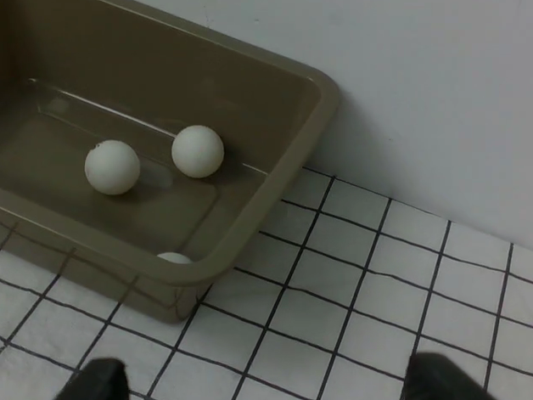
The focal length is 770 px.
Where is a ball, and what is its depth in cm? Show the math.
Location: (199, 145)
Opposite edges: (171, 152), (223, 152)
Span in pixels = 223 - 171 = 52 px
Physical span ≈ 3.9 cm
Distance from the camera = focal length * physical span / span in pixels = 770 * 3.9 / 52 = 57.8 cm
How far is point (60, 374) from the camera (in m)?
0.464
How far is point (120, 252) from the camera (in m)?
0.423
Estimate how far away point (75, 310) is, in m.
0.498
